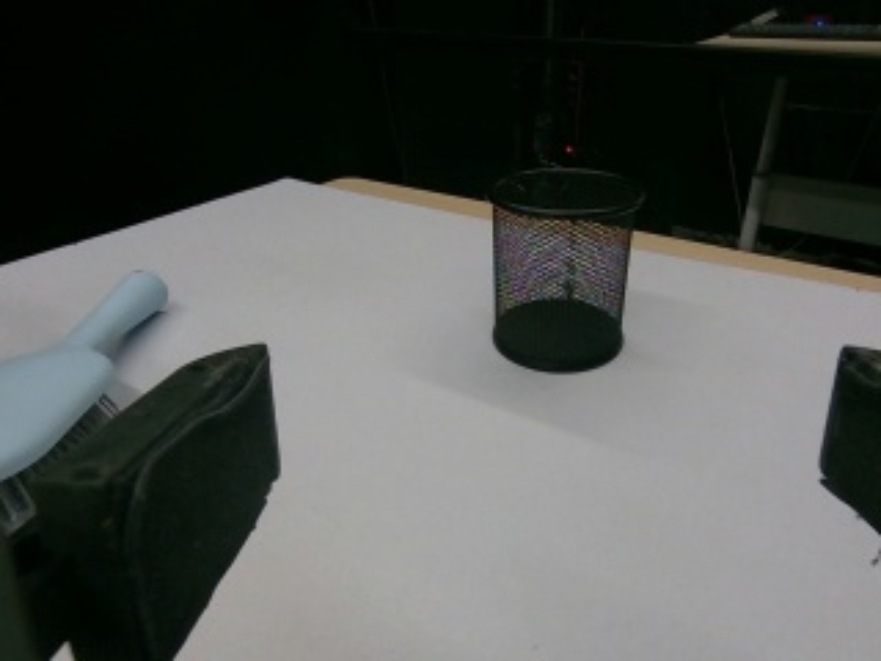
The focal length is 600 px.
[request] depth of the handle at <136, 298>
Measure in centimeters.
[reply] 39 cm
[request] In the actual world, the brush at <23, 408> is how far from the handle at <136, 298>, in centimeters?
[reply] 14 cm
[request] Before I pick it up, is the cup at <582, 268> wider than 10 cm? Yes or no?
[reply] No
